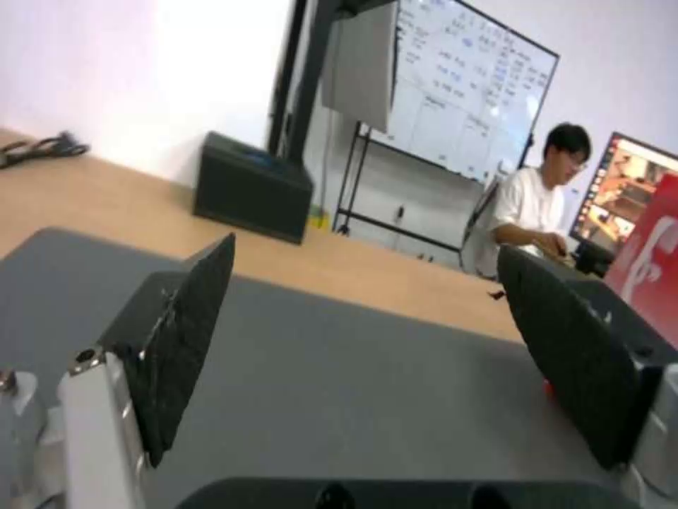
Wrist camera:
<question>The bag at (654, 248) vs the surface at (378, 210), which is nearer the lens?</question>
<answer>bag at (654, 248)</answer>
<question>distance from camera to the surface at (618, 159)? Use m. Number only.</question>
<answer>1.40</answer>
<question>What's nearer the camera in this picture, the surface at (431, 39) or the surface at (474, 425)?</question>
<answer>surface at (474, 425)</answer>
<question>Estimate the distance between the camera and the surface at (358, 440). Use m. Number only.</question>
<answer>0.35</answer>
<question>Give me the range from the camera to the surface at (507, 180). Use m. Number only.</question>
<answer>2.19</answer>
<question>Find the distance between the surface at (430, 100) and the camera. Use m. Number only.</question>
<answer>2.90</answer>
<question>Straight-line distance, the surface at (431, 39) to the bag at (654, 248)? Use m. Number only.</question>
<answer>2.70</answer>
